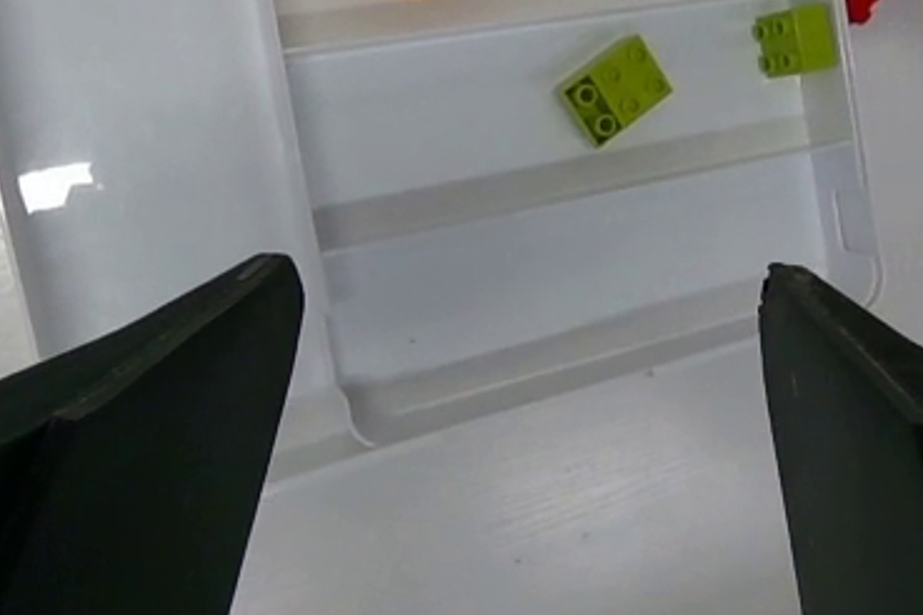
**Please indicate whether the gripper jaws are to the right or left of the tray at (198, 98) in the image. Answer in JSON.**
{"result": "right"}

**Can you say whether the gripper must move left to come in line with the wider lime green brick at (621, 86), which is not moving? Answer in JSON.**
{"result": false}

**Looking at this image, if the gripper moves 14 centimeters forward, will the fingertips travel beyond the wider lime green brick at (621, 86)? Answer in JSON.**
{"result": false}

